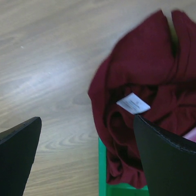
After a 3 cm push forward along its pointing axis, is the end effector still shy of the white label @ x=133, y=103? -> Yep
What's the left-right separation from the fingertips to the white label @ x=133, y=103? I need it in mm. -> Right by 58 mm
